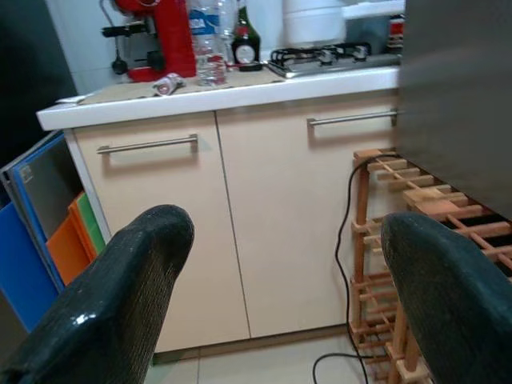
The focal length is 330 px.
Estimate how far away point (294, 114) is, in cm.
66.2
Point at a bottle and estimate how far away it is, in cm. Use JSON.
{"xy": [203, 11], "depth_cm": 62.1}
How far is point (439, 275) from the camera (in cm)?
7.2
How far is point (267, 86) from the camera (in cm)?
62.8
